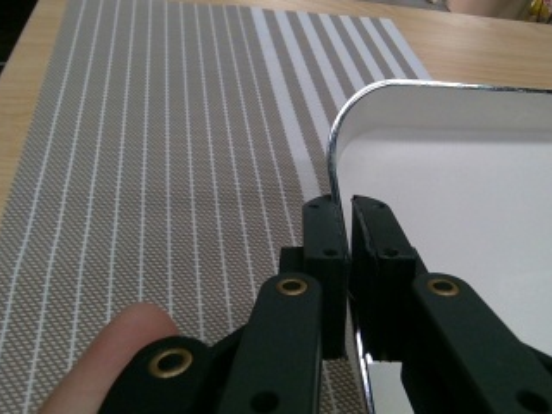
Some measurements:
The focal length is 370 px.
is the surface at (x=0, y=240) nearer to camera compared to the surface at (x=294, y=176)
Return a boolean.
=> True
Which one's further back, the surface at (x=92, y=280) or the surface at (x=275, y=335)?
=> The surface at (x=92, y=280)
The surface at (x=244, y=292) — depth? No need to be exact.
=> 18 centimeters
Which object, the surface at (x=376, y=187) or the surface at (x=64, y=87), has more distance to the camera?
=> The surface at (x=64, y=87)
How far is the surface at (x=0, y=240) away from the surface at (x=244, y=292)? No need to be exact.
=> 11 centimeters
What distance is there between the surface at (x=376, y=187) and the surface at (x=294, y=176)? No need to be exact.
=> 7 centimeters
